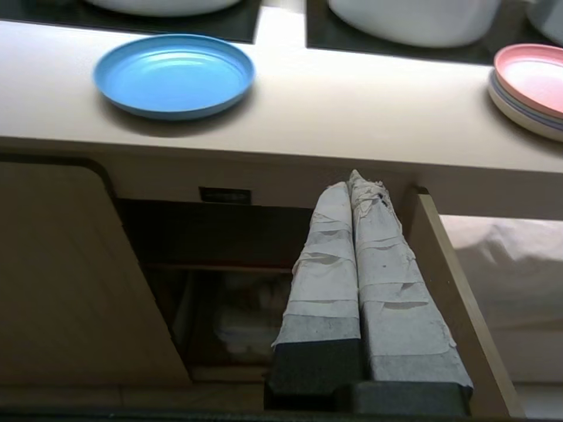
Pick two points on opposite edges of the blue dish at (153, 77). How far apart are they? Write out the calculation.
Physical size ~ 19.6 cm
Edges: (94, 77), (253, 77)
Size in the image = 253 - 94 = 159 px
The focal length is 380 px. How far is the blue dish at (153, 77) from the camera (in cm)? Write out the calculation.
Depth = focal length * physical size / size in the image = 380 * 19.6 / 159 = 46.8 cm
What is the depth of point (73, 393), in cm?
108.7
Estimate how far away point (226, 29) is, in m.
0.63
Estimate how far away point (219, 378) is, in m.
1.11
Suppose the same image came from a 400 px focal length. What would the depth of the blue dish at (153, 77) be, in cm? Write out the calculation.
Depth = focal length * physical size / size in the image = 400 * 19.6 / 159 = 49.3 cm
